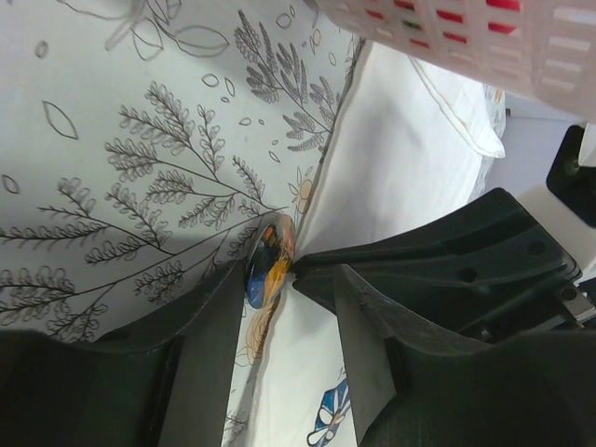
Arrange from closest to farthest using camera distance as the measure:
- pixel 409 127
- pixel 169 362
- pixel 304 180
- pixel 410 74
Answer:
1. pixel 169 362
2. pixel 304 180
3. pixel 410 74
4. pixel 409 127

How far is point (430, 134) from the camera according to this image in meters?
0.323

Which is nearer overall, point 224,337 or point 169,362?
point 169,362

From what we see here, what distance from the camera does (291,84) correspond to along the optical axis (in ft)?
0.484

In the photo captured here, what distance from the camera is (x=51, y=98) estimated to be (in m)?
0.081

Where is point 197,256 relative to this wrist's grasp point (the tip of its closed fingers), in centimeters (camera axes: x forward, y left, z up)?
(-1.8, 3.2, 0.7)

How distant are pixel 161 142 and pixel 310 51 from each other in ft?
0.265

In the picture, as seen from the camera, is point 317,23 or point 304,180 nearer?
point 317,23

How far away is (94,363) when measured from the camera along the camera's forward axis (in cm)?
4.4

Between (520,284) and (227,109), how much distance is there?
149 mm

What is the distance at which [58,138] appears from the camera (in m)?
0.084

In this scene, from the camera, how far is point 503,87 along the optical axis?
0.113 metres

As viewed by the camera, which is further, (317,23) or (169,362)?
(317,23)

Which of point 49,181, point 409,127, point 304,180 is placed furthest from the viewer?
point 409,127

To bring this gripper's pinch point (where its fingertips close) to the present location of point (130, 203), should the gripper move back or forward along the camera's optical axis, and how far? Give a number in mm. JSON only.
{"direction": "back", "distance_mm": 45}

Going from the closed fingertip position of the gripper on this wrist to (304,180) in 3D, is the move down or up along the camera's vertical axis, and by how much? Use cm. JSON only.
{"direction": "up", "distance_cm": 4.0}

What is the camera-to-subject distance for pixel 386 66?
20.7 cm

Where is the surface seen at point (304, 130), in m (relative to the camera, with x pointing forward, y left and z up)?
(0.164, -0.006, 0.043)

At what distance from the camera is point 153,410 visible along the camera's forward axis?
6.0 cm

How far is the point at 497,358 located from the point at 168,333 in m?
0.062

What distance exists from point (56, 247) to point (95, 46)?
50 millimetres

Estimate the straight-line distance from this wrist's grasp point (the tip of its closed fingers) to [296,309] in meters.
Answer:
0.059

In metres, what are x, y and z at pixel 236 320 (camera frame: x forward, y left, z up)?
(0.131, 0.020, -0.034)

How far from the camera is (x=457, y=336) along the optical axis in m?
0.077

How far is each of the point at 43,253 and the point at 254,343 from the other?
4.48 inches

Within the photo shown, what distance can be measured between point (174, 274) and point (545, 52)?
12.3cm

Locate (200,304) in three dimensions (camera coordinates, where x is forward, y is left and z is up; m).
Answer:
(0.097, 0.024, -0.021)
